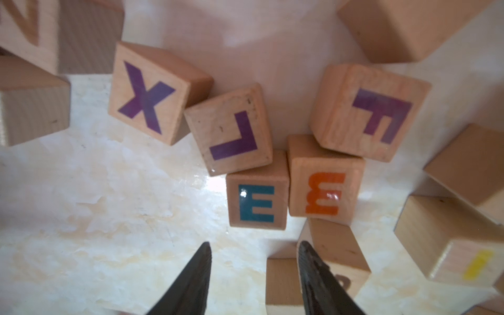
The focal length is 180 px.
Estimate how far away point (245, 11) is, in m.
0.08
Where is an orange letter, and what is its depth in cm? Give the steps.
Location: (317, 194)
Edges: (309, 191), (341, 194)
Apparent span = sqrt((341 - 309)^2 + (194 - 191)^2) = 32 px
Actual span ≈ 1.4 cm
Depth = focal length * actual span / apparent span = 180 * 1.4 / 32 = 7.9 cm
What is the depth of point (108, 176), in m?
0.13
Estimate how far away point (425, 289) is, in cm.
13.6
